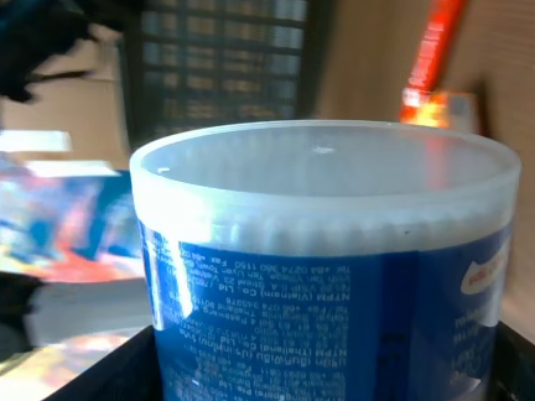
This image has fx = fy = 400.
Distance from the claw tips to the blue label is estimated at 3.5cm.
